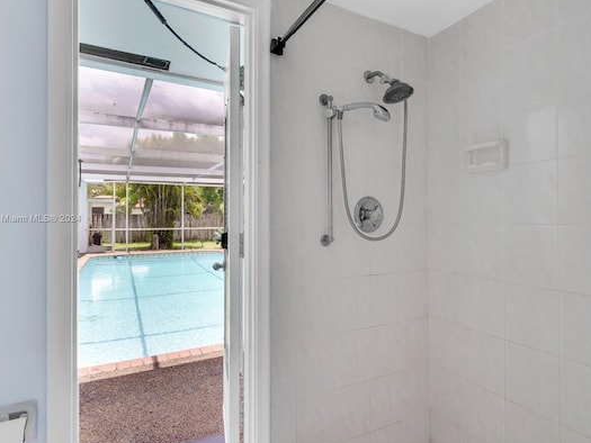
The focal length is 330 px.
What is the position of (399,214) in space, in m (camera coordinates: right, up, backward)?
(0.49, 0.03, -1.56)

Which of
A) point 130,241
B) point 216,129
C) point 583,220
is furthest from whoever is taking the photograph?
point 130,241

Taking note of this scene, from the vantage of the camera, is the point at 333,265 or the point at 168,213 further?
the point at 168,213

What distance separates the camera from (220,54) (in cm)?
181

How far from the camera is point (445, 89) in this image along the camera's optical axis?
1.65m

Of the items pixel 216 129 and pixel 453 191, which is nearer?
pixel 453 191

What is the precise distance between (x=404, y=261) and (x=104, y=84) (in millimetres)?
2538

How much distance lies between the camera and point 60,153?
980mm

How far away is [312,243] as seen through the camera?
1.44 meters

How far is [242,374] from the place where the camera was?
136 centimetres

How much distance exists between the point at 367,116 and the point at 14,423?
1654 mm

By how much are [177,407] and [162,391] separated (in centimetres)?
24

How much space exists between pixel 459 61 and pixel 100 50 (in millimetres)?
1835

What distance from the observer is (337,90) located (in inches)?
59.1

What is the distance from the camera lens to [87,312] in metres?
3.93

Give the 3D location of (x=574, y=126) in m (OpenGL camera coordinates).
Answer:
(1.00, 0.34, -1.18)

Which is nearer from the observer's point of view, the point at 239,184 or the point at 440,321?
the point at 239,184

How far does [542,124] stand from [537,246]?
1.56 feet

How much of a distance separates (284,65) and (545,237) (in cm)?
124

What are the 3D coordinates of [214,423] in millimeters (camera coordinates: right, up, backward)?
(-484, -1205, -1984)

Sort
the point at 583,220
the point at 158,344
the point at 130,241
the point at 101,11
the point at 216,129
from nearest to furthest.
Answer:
1. the point at 583,220
2. the point at 101,11
3. the point at 158,344
4. the point at 216,129
5. the point at 130,241

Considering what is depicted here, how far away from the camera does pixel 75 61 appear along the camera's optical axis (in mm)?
1016

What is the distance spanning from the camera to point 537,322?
130 cm
